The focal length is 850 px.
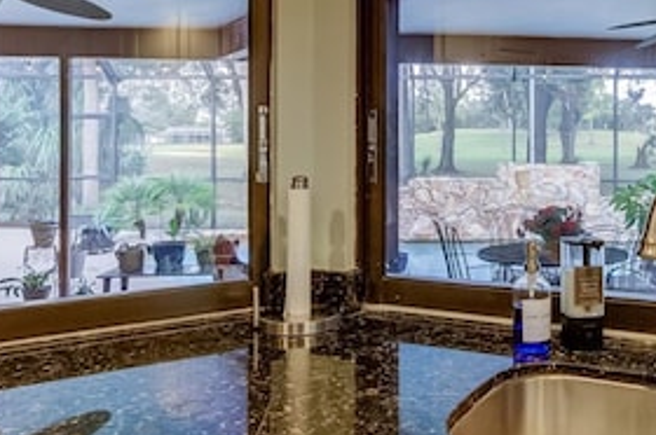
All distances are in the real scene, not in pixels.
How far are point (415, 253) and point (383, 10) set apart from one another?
60cm

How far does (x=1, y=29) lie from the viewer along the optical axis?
6.17ft

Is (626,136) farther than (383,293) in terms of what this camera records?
No

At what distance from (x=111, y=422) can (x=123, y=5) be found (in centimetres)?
100

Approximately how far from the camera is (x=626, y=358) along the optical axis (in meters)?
1.61

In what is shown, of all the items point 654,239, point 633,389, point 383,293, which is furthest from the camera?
point 383,293

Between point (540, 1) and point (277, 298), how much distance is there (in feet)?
3.10

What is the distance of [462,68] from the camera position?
2.04m

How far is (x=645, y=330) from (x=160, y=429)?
96 centimetres

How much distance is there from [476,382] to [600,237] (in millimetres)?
511

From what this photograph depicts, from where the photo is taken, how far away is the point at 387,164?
210 cm

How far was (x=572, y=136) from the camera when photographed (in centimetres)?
187

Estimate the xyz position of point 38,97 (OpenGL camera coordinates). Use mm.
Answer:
(-609, 266, -1941)

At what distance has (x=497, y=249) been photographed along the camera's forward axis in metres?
1.99

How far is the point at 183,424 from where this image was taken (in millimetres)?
1383

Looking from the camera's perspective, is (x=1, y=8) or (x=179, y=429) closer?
(x=179, y=429)

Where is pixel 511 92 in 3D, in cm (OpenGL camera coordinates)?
(44, 30, -198)

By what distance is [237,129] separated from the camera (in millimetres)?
2105

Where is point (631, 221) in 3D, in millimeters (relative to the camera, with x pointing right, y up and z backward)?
(660, -11, -1793)

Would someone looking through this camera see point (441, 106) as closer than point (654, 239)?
No

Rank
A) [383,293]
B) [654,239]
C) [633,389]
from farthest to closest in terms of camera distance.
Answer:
[383,293] → [633,389] → [654,239]

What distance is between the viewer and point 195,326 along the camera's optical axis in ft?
6.70

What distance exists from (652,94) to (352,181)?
0.75m
